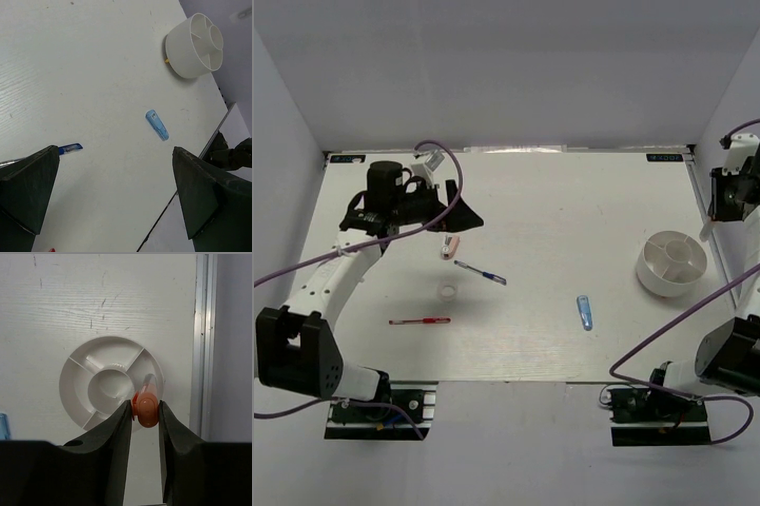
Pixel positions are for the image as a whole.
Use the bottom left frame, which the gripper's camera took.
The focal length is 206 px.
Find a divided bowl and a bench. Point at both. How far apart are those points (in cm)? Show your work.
Divided bowl: pixel (70, 375), depth ~ 30.1 cm
Bench: pixel (91, 296), depth ~ 35.6 cm
Gap in the image plane ~ 14.0 cm
Depth gap = 35.6 - 30.1 = 5.5 cm
Total distance = sqrt(gap in the image plane**2 + depth gap**2) = sqrt(14.0**2 + 5.5**2) = 15.0 cm
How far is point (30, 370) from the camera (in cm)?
36.3
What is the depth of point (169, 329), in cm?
38.1
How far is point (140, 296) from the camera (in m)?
0.366
